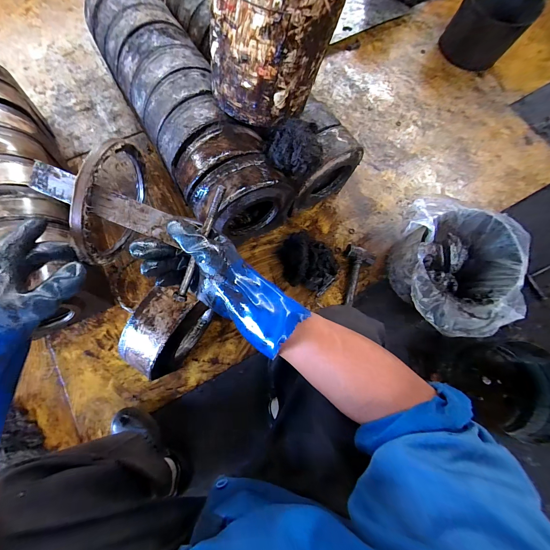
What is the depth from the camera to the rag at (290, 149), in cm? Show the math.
Edge pixels: (294, 118), (294, 180)
True size parallel to the image plane ≈ 16.7 cm
Size in the image = 180 − 118 = 62 px
Focal length ≈ 260 px
Depth = focal length × true size / size in the image = 260 × 16.7 / 62 = 70.0 cm
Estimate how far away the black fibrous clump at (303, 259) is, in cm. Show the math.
Edge pixels: (280, 245), (333, 282)
True size parallel to the image plane ≈ 21.3 cm
Size in the image = √((333 − 280)² + (282 − 245)²) = 65 px
Depth = focal length × true size / size in the image = 260 × 21.3 / 65 = 85.2 cm
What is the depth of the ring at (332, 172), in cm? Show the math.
Edge pixels: (339, 125), (311, 207)
True size parallel to the image plane ≈ 27.8 cm
Size in the image = √((339 − 311)² + (207 − 125)²) = 87 px
Depth = focal length × true size / size in the image = 260 × 27.8 / 87 = 83.1 cm
